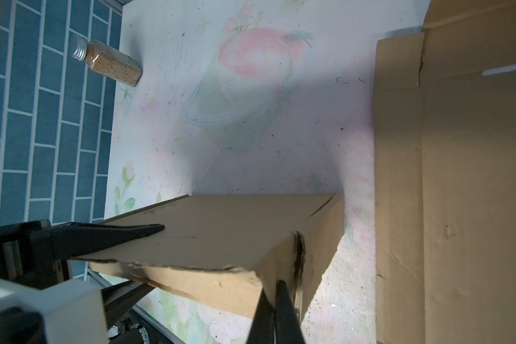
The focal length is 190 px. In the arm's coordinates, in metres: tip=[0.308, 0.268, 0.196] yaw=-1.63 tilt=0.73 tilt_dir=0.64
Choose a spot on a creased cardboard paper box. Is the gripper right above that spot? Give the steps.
Creased cardboard paper box: pixel (459, 113)
Where the gripper would land: (289, 274)
Offset right in the picture: about 0.123 m
Offset up in the picture: about 0.121 m
Picture right, in the arm's axes = (cos(yaw), sin(yaw)) = (cos(-1.63), sin(-1.63)) = (-0.059, -0.998)
Picture up, in the arm's axes = (-sin(yaw), cos(yaw)) = (0.998, -0.059)
Move = offset right * picture right + offset up * picture up = 0.123 * (-0.059, -0.998) + 0.121 * (0.998, -0.059) = (0.114, -0.130) m
Target = tip + move = (0.308, 0.268) + (0.114, -0.130) = (0.422, 0.138) m
Distance to move = sqrt(0.114^2 + (-0.130)^2) = 0.173 m
Lined up (within 0.02 m)? 0.173 >= 0.02, so no
